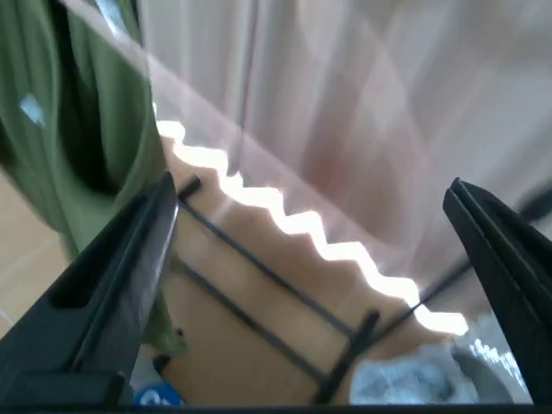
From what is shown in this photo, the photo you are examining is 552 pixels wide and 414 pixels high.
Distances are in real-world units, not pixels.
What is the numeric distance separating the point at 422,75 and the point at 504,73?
14.0 cm

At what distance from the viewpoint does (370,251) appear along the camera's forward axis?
1.182 m

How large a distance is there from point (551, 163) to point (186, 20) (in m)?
0.850

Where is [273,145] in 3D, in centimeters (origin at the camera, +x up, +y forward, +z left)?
(17.5, 106.9, 0.9)

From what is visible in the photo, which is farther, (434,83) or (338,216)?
(338,216)

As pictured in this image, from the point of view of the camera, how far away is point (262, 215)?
121.1 cm

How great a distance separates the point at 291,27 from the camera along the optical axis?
76.5 cm

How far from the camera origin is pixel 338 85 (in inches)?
31.86

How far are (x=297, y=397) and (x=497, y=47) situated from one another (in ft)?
2.890

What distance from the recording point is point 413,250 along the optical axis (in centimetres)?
109.8

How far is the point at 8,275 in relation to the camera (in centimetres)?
105.3

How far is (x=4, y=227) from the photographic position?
1124 millimetres

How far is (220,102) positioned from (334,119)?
0.356 meters

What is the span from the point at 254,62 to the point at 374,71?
0.290 meters

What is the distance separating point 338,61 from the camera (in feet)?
2.528

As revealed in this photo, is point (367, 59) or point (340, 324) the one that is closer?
point (367, 59)

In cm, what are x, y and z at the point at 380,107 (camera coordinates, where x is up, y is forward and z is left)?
(21.8, 81.5, -22.7)

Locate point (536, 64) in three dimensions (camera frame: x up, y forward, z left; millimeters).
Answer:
(234, 600, -428)

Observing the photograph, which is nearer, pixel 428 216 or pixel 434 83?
pixel 434 83

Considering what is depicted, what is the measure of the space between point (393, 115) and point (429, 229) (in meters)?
0.361

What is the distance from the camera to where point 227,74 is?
0.971 metres
